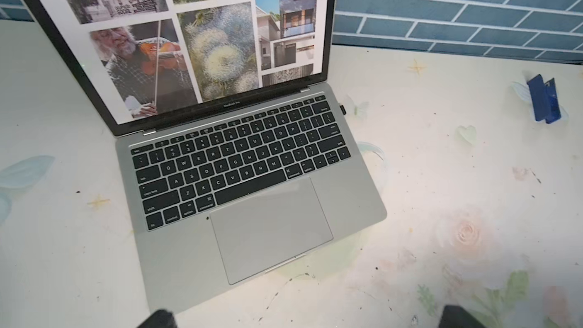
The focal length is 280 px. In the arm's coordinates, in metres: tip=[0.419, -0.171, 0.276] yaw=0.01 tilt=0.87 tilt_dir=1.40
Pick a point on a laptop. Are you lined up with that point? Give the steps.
Laptop: pixel (277, 227)
Going straight down, the gripper lands at: (265, 284)
Gap right in the picture ≈ 0.013 m
Gap up in the picture ≈ 0.062 m
Picture right, in the arm's axes = (cos(yaw), sin(yaw)) = (cos(0.01), sin(0.01)) = (1.000, 0.010)
Picture up, in the arm's axes = (-sin(yaw), cos(yaw)) = (-0.010, 1.000)
Move = gap right * picture right + gap up * picture up = 0.013 * (1.000, 0.010) + 0.062 * (-0.010, 1.000) = (0.012, 0.062) m
Target = tip + move = (0.419, -0.171) + (0.012, 0.062) = (0.431, -0.109) m
Length of the move = sqrt(0.012^2 + 0.062^2) = 0.063 m
Lined up (within 0.02 m)? 0.063 >= 0.02, so no
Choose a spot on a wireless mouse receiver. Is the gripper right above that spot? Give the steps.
Wireless mouse receiver: pixel (343, 109)
Going straight down, the gripper lands at: (265, 284)
Gap right in the picture ≈ 0.107 m
Gap up in the picture ≈ 0.230 m
Picture right, in the arm's axes = (cos(yaw), sin(yaw)) = (cos(0.01), sin(0.01)) = (1.000, 0.010)
Picture up, in the arm's axes = (-sin(yaw), cos(yaw)) = (-0.010, 1.000)
Move = gap right * picture right + gap up * picture up = 0.107 * (1.000, 0.010) + 0.230 * (-0.010, 1.000) = (0.105, 0.231) m
Target = tip + move = (0.419, -0.171) + (0.105, 0.231) = (0.524, 0.060) m
Length of the move = sqrt(0.105^2 + 0.231^2) = 0.254 m
Lined up (within 0.02 m)? 0.254 >= 0.02, so no
